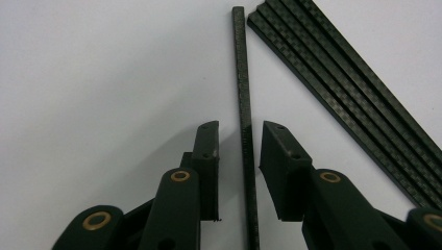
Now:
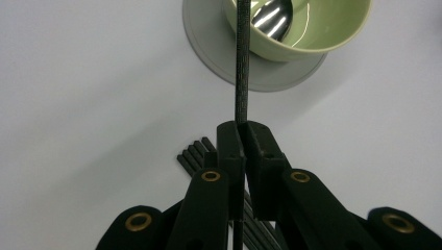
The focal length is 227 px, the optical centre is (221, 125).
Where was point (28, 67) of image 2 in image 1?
out of view
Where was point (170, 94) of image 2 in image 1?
out of view
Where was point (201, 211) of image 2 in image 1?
on the gripper
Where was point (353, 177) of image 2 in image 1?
out of view
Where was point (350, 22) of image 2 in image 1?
out of view
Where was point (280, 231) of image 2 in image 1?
on the gripper
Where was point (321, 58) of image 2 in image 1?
out of view
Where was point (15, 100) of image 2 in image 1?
out of view
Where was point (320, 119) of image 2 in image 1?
out of view
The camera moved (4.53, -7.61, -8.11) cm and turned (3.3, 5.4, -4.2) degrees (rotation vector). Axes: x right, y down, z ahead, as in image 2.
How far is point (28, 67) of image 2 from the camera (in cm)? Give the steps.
In image 1: out of view, so can't triangulate
Depth ≈ 19.4 cm
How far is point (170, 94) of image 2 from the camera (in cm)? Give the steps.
In image 1: out of view, so can't triangulate
Depth ≈ 21.0 cm
